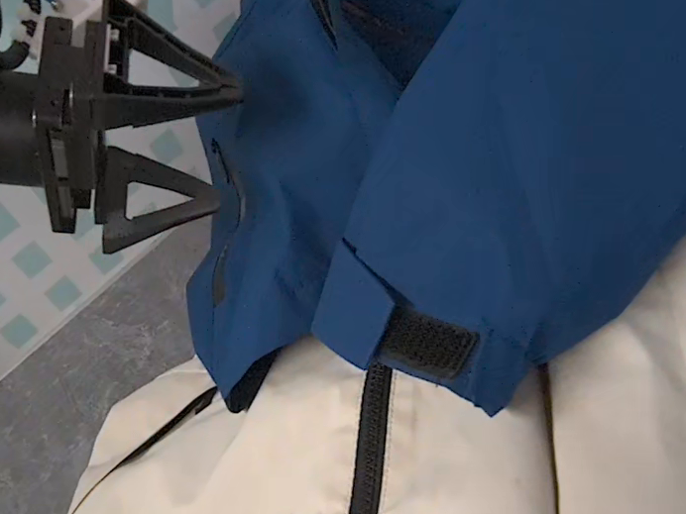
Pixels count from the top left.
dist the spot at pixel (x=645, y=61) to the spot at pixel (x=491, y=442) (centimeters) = 16.5
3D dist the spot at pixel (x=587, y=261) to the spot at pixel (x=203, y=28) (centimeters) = 54.8
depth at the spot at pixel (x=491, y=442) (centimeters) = 26.8
